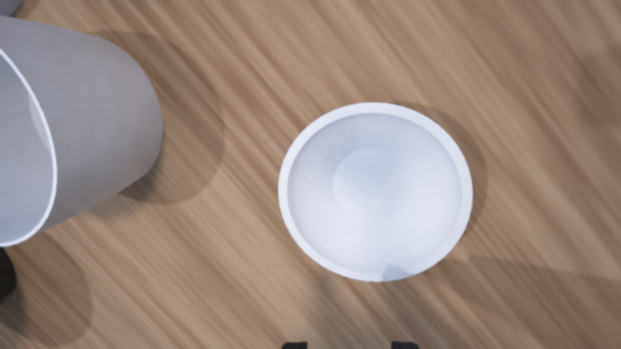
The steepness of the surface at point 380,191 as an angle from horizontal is 0 degrees.
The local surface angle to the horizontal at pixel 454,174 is 59 degrees.
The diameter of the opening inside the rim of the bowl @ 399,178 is 7 cm.
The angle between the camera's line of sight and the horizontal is 69 degrees.
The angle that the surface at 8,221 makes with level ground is 89 degrees.
